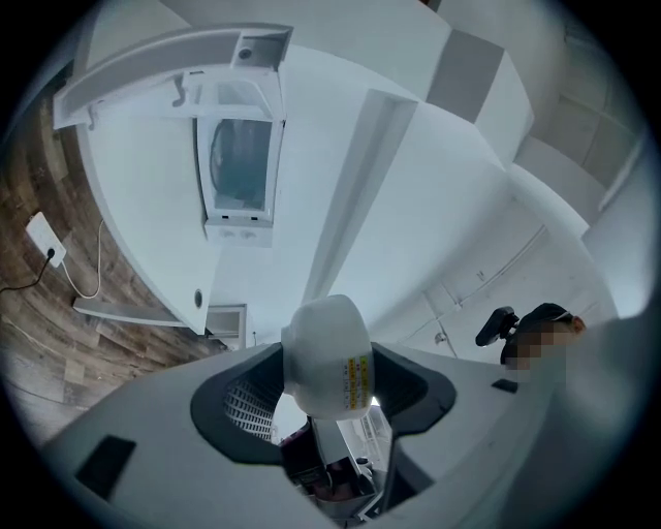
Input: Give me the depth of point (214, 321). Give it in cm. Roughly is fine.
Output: 156 cm
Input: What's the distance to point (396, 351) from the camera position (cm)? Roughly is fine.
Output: 8 cm
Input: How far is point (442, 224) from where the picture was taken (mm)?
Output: 1000 mm
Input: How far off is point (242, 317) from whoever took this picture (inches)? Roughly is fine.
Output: 54 in
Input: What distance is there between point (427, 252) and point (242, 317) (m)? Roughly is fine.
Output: 1.84 m
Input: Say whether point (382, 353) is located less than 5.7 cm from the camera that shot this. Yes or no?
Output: no
